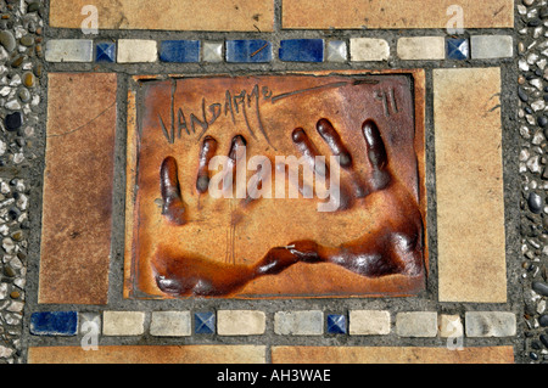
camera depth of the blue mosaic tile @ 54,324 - 90.1 centimetres
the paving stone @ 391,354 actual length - 29.2 centimetres
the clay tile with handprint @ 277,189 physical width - 36.2 centimetres
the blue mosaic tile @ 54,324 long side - 5.6 centimetres
